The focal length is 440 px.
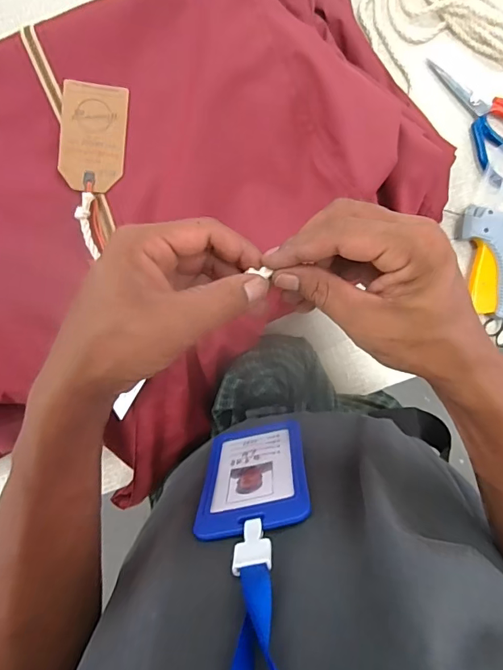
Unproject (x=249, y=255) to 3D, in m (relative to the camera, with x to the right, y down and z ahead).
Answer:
(-0.001, -0.047, 0.257)

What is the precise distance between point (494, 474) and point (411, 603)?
4.57 inches

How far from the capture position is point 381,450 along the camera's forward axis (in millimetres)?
306

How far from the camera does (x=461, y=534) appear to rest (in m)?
0.29

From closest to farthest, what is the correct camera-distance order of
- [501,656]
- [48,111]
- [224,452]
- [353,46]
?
[501,656]
[224,452]
[48,111]
[353,46]

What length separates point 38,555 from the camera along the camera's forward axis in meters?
0.25

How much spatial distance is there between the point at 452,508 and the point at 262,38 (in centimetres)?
40.0

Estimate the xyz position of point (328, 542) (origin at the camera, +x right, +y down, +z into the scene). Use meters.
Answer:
(0.041, 0.108, 0.243)

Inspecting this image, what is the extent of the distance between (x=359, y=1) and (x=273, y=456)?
1.734ft

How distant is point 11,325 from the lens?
1.295 ft

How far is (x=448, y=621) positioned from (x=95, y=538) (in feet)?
0.67

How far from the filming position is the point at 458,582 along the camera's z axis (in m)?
0.21

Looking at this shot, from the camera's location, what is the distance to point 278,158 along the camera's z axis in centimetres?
39.0

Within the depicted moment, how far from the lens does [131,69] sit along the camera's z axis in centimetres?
39.5

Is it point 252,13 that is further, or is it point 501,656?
point 252,13

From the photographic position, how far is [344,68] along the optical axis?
0.37m

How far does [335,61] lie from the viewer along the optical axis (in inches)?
14.35

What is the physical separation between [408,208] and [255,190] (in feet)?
0.48

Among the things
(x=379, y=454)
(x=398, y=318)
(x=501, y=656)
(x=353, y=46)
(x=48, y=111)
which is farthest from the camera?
(x=353, y=46)

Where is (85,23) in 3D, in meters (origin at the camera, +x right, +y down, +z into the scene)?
(-0.153, -0.289, 0.393)

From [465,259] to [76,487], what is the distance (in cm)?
45.8

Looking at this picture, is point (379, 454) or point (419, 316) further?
point (379, 454)

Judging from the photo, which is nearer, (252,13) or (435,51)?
(252,13)
